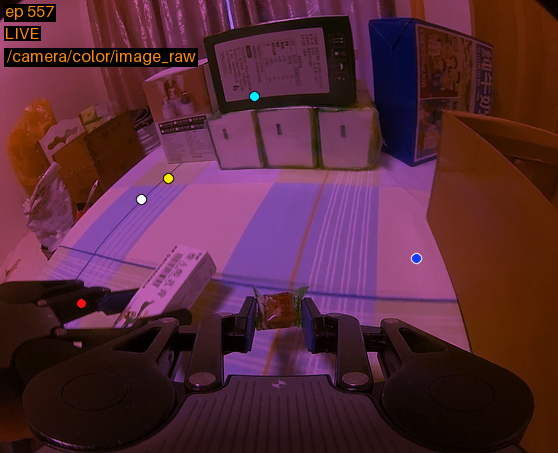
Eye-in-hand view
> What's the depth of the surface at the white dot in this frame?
399 mm
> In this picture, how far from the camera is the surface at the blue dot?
231 mm
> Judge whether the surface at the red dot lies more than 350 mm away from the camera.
no
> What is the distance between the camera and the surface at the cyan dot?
328 mm
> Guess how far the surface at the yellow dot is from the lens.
439 mm
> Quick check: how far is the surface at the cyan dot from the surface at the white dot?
249 mm
